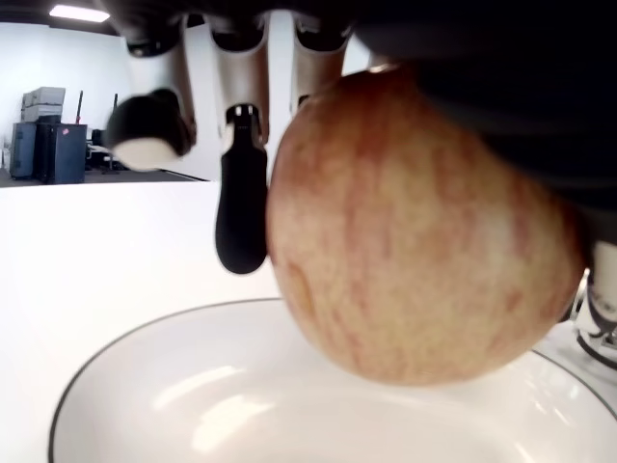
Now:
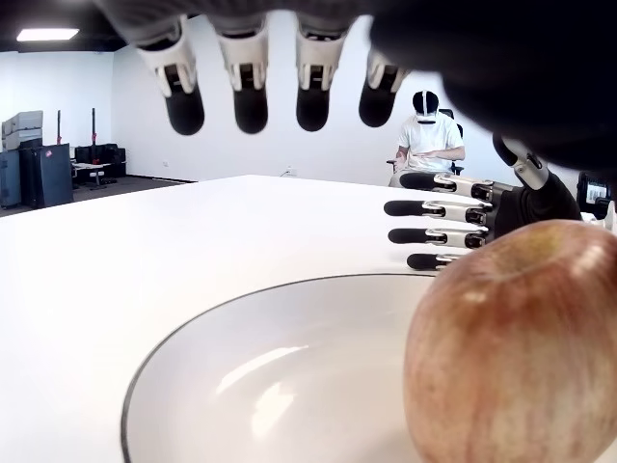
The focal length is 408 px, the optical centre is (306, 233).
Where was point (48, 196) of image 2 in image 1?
[59, 173]
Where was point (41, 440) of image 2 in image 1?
out of view
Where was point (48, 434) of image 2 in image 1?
out of view
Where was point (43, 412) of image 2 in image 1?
out of view
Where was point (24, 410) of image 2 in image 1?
out of view
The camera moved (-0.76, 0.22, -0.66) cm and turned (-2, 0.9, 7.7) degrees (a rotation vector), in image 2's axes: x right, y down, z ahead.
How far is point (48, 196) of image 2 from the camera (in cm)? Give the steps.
Same point in image 1: (59, 173)
Lens distortion: too large to triangulate
Depth by eye ≈ 328.4 cm
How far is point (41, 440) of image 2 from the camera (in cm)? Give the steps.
Same point in image 1: out of view, so can't triangulate
Depth by eye ≈ 10.6 cm
